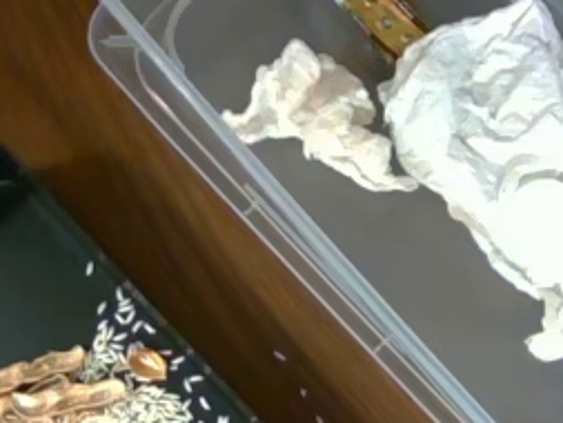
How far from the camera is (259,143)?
0.339 m

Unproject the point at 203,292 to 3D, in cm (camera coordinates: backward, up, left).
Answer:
(-33.0, -3.7, 3.6)

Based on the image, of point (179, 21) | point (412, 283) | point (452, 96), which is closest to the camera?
point (452, 96)

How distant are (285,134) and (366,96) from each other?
0.039m

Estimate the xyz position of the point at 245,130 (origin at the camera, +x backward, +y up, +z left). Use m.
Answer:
(-0.335, 0.036, 0.016)

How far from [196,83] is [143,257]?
0.086m

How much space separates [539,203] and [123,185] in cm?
18.5

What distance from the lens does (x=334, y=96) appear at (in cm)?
31.8

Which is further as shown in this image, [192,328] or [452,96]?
[192,328]

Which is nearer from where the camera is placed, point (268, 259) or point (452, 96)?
point (452, 96)

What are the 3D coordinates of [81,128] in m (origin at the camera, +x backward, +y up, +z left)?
(-0.348, 0.039, 0.095)

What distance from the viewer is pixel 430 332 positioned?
31.9cm

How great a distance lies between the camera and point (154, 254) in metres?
0.334

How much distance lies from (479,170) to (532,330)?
8.0 centimetres

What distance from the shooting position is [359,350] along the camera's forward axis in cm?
32.3

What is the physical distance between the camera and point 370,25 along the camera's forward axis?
31.9 centimetres

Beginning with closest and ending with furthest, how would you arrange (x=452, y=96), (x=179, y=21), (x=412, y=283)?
(x=452, y=96)
(x=412, y=283)
(x=179, y=21)

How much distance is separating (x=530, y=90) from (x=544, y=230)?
5.7 cm

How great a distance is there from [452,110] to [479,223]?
48 mm

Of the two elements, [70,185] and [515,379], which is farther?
[70,185]

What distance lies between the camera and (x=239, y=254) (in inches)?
13.12

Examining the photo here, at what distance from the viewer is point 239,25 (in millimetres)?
356

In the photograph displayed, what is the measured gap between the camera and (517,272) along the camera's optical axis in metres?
0.303
